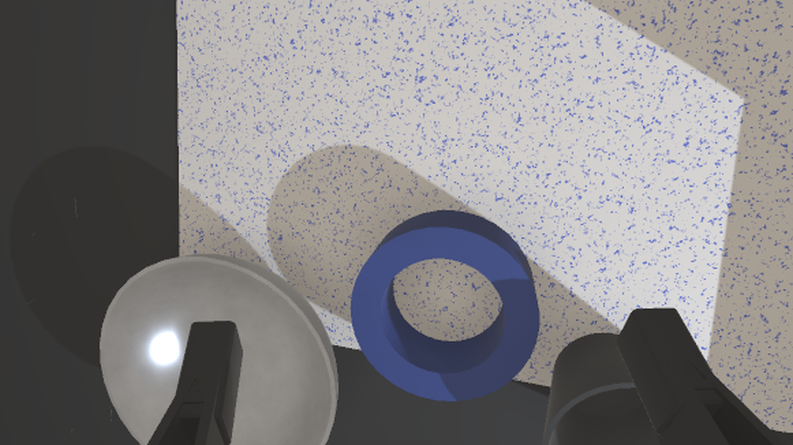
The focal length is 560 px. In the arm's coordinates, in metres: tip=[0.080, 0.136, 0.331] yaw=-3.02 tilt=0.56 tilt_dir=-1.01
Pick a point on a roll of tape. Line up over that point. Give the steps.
Roll of tape: pixel (430, 355)
Going straight down, the gripper lands at: (473, 171)
Offset right in the picture ≈ -0.024 m
Offset up in the picture ≈ -0.120 m
Picture right, in the arm's axes = (cos(yaw), sin(yaw)) = (cos(-3.02), sin(-3.02)) = (-0.993, -0.121)
Picture up, in the arm's axes = (-sin(yaw), cos(yaw)) = (0.121, -0.993)
Move = offset right * picture right + offset up * picture up = -0.024 * (-0.993, -0.121) + (-0.120) * (0.121, -0.993) = (0.009, 0.122) m
Goal = tip + move = (0.080, 0.136) + (0.009, 0.122) = (0.089, 0.258) m
Distance to move = sqrt(0.009^2 + 0.122^2) = 0.122 m
Lined up before moving (within 0.02 m)? 0.122 >= 0.02, so no
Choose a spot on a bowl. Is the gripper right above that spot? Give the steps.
Bowl: pixel (269, 371)
Going straight down, the gripper lands at: (473, 171)
Offset right in the picture ≈ -0.152 m
Offset up in the picture ≈ -0.159 m
Picture right, in the arm's axes = (cos(yaw), sin(yaw)) = (cos(-3.02), sin(-3.02)) = (-0.993, -0.121)
Picture up, in the arm's axes = (-sin(yaw), cos(yaw)) = (0.121, -0.993)
Move = offset right * picture right + offset up * picture up = -0.152 * (-0.993, -0.121) + (-0.159) * (0.121, -0.993) = (0.132, 0.176) m
Goal = tip + move = (0.080, 0.136) + (0.132, 0.176) = (0.212, 0.312) m
Distance to move = sqrt(0.132^2 + 0.176^2) = 0.220 m
Lined up (within 0.02 m)? 0.220 >= 0.02, so no
